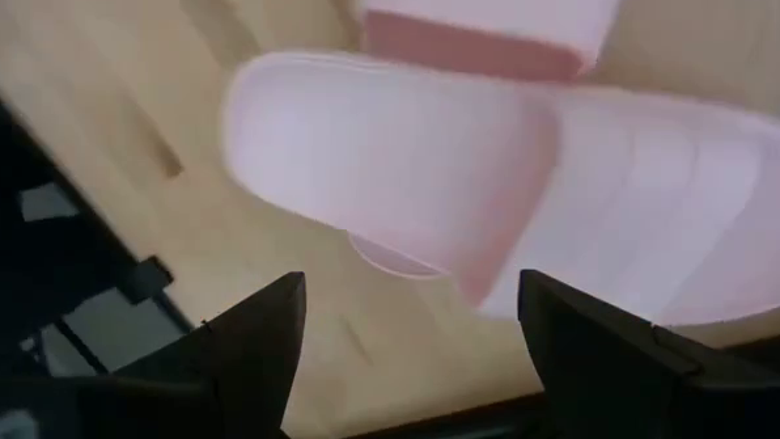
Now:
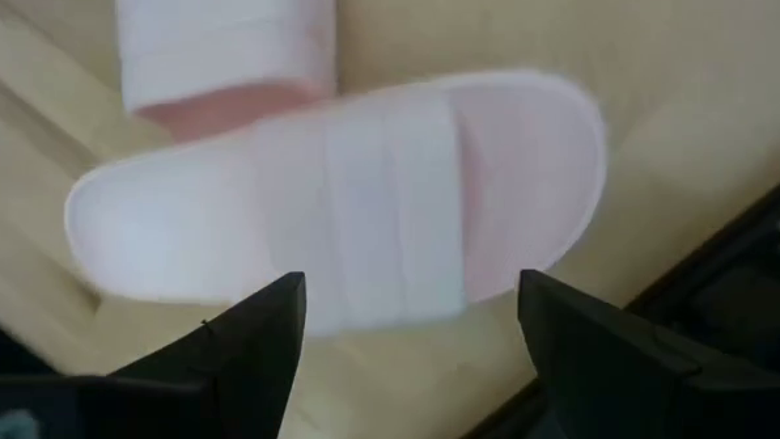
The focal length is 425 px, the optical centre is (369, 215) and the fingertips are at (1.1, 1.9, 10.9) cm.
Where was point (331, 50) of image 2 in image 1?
[604, 36]
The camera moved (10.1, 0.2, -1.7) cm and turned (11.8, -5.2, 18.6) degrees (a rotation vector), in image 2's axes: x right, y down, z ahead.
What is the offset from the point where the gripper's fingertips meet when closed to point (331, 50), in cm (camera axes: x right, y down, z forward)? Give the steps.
Match in image 1: (604, 36)
Lens distortion: small
Corrected for the turn = (604, 36) rotated by (-11.8, 5.2, -18.6) degrees = (580, 57)
Disparity in x = 580 − 331 = 249 px
Pixels from centre = 580 − 369 = 211 px
Depth = (focal length × move right − pixels from centre × move ahead) ÷ disparity = (425 × 10.1 − 211 × (-1.7)) ÷ 249 = (4292.5 − (-358.7)) ÷ 249 = 4651.2 ÷ 249 = 18.7 cm
Right of the camera = (x − centre x) × depth ÷ focal length = (331 − 369) × 18.7 ÷ 425 = -1.7 cm
Down from the camera = (y − centre y) × depth ÷ focal length = (50 − 215) × 18.7 ÷ 425 = -7.3 cm
From the fingertips = (right, down, depth) − fingertips = (-1.7, -7.3, 18.7) − (1.1, 1.9, 10.9) = (-2.8, -9.2, 7.8) cm
Is that point where the fingertips would close? no
